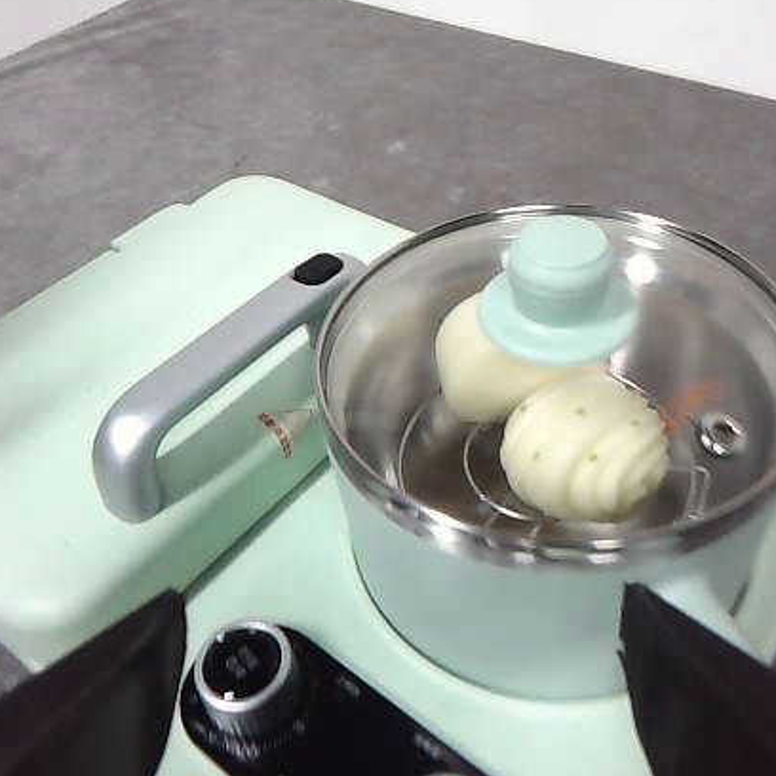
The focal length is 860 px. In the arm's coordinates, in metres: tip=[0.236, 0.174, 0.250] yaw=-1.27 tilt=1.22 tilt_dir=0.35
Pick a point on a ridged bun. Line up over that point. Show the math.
Ridged bun: pixel (592, 447)
Spot straight below the gripper: below the picture
Error right in the picture ≈ 0.049 m
Error up in the picture ≈ 0.128 m
Picture right, in the arm's axes = (cos(yaw), sin(yaw)) = (cos(-1.27), sin(-1.27)) = (0.296, -0.955)
Picture up, in the arm's axes = (-sin(yaw), cos(yaw)) = (0.955, 0.296)
Move = error right × picture right + error up × picture up = 0.049 × (0.296, -0.955) + 0.128 × (0.955, 0.296) = (0.137, -0.009) m
New position = tip + move = (0.236, 0.174) + (0.137, -0.009) = (0.373, 0.165) m
Length of the move = √(0.137² + (-0.009)²) = 0.137 m
Lined up to begin with (within 0.02 m)? 0.137 ≥ 0.02, so no
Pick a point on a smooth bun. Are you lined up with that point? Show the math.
Smooth bun: pixel (484, 364)
Spot straight below the gripper: below the picture
Error right in the picture ≈ 0.018 m
Error up in the picture ≈ 0.173 m
Picture right, in the arm's axes = (cos(yaw), sin(yaw)) = (cos(-1.27), sin(-1.27)) = (0.296, -0.955)
Picture up, in the arm's axes = (-sin(yaw), cos(yaw)) = (0.955, 0.296)
Move = error right × picture right + error up × picture up = 0.018 × (0.296, -0.955) + 0.173 × (0.955, 0.296) = (0.171, 0.034) m
New position = tip + move = (0.236, 0.174) + (0.171, 0.034) = (0.407, 0.208) m
Length of the move = √(0.171² + 0.034²) = 0.174 m
Lined up (within 0.02 m)? 0.174 ≥ 0.02, so no
